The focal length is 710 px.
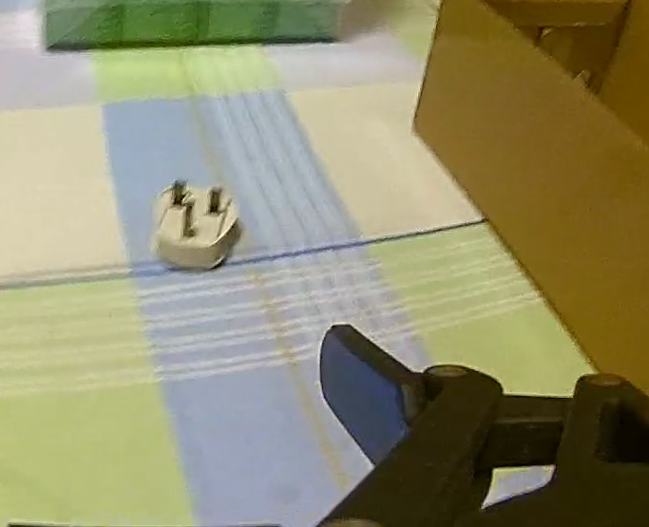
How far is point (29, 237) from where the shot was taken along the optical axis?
39.2cm

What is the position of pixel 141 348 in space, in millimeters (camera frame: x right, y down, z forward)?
(-92, 44, 355)

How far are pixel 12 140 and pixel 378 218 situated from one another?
256 millimetres

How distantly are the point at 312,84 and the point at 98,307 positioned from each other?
0.287 metres

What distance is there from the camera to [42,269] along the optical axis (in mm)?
377

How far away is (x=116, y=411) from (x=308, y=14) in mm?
405

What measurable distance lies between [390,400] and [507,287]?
13.64 inches

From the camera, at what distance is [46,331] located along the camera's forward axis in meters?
0.349

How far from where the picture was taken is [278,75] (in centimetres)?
57.1

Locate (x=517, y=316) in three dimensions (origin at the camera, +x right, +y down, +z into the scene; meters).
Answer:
(0.119, 0.034, 0.425)

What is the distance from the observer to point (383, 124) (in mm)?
547

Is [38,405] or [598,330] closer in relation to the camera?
[38,405]

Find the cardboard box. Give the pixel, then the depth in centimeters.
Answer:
(639, 169), 34.1 centimeters

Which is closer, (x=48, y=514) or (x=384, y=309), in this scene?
(x=48, y=514)

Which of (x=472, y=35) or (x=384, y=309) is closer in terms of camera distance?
(x=384, y=309)

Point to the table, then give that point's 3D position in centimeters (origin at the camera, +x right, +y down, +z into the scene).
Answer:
(11, 169), at (-20.4, -6.0, 43.0)

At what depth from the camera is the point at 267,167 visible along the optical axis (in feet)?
1.581

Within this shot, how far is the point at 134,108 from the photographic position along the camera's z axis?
50.4 centimetres

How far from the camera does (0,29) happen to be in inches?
21.70

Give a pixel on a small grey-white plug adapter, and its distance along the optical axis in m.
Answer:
(197, 234), 0.396 m
